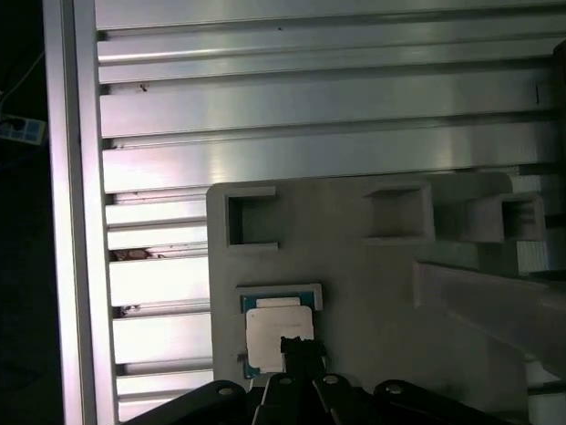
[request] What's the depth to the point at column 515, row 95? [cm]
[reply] 26.6 centimetres
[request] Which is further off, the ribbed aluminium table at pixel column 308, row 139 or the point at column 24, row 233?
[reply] The point at column 24, row 233
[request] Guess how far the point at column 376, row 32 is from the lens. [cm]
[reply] 26.6 centimetres
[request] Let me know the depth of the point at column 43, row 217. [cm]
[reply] 104.1 centimetres
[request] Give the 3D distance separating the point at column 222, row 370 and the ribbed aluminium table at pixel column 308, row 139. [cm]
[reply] 17.1 centimetres
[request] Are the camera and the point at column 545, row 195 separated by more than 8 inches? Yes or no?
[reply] Yes
